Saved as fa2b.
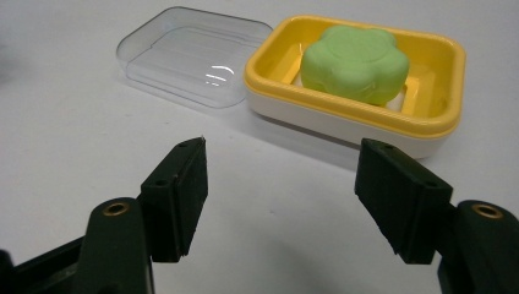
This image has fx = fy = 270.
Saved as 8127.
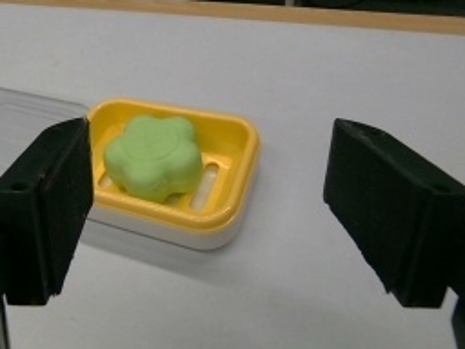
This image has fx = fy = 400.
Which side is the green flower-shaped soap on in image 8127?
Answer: Left.
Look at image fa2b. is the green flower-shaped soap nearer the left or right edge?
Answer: Right.
